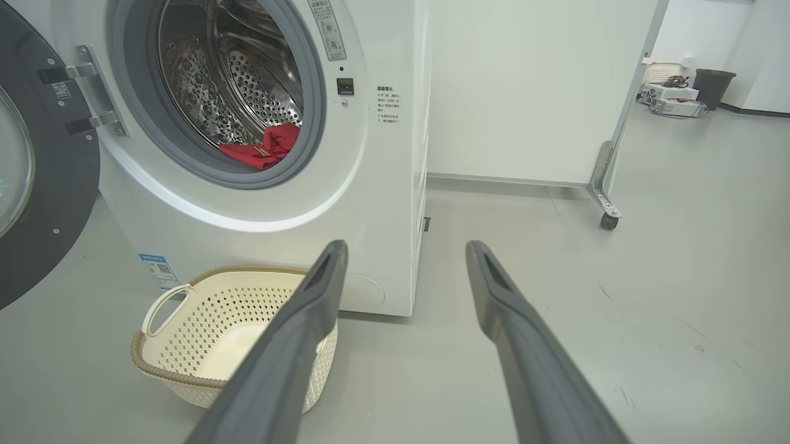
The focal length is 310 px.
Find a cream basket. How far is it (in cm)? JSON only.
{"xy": [190, 353], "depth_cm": 49.5}
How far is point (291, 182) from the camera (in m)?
0.47
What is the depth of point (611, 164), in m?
0.92
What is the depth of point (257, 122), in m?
0.74
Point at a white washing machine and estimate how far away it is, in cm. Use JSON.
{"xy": [195, 71], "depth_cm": 62.9}
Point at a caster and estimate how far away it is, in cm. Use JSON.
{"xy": [607, 221], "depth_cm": 86.0}
